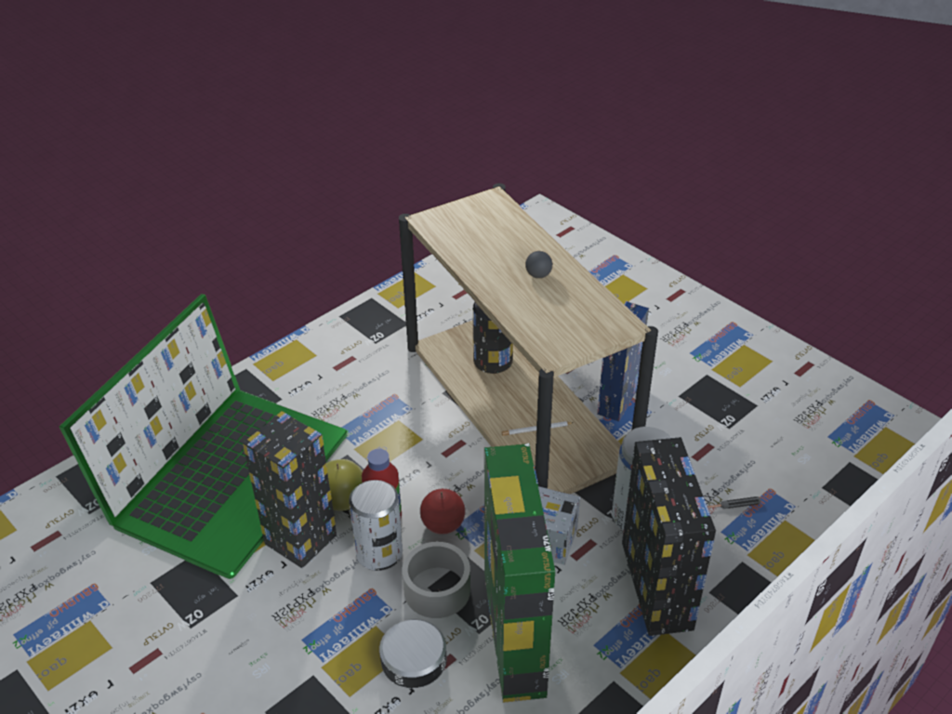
Input: Is the spot at pixel 770,254 nearer the camera than the box near 291,488, or is it the reverse?
1: the spot at pixel 770,254
2: the box near 291,488
Output: 2
Input: Find the depth of the spot at pixel 606,25.
1: 4.19 meters
2: 6.17 meters
Output: 1
Input: Which of the spot at pixel 168,384 and the spot at pixel 235,349 is at the front, depth-wise?
1: the spot at pixel 168,384
2: the spot at pixel 235,349
Output: 1
Input: Would you say the can near 376,524 or the spot at pixel 358,72 is farther from the camera?
1: the can near 376,524
2: the spot at pixel 358,72
Output: 2
Input: camera to the ball near 538,264 distance pls
1: 1.55 meters
2: 4.40 meters
3: 0.92 meters
4: 2.61 meters
Output: 1
Input: Report the depth value at the spot at pixel 535,482.
1: 2.69 meters
2: 0.30 meters
3: 1.30 meters
4: 0.63 meters
Output: 3
